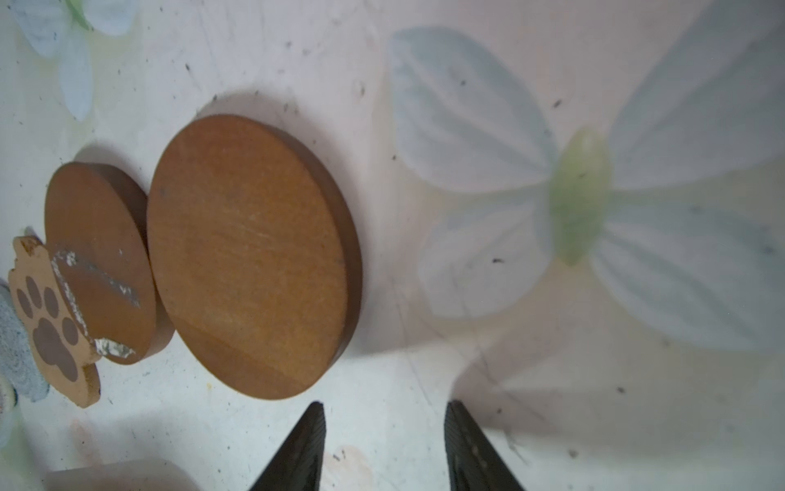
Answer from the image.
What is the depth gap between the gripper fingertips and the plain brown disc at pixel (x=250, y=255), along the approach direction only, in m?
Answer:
0.035 m
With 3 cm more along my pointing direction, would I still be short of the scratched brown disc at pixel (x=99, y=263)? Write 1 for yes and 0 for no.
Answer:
1
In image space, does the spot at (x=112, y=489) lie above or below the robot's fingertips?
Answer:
Below
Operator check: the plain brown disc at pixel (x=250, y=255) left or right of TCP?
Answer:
Left
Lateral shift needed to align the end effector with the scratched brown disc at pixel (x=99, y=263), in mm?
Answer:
Left: 157 mm
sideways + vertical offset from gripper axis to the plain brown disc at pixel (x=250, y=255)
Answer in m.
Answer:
Left: 0.051 m and up: 0.041 m
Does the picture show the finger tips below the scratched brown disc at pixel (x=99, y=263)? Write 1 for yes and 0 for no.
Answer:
1
